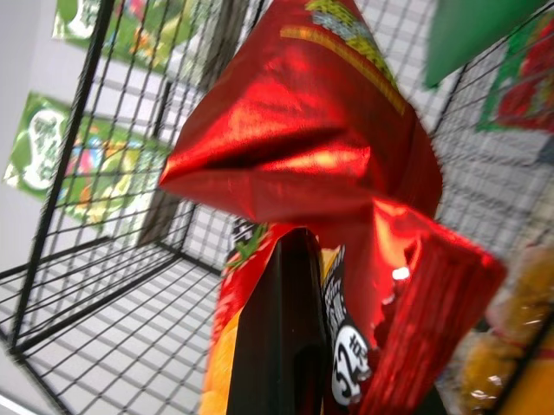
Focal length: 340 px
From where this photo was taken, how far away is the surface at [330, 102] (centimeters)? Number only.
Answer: 8.7
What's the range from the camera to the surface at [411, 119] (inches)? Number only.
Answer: 4.5
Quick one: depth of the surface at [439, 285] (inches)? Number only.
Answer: 1.9
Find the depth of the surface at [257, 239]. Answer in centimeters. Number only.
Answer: 11.9
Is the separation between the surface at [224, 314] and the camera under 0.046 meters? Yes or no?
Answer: no
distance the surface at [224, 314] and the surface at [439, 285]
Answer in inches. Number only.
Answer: 3.1
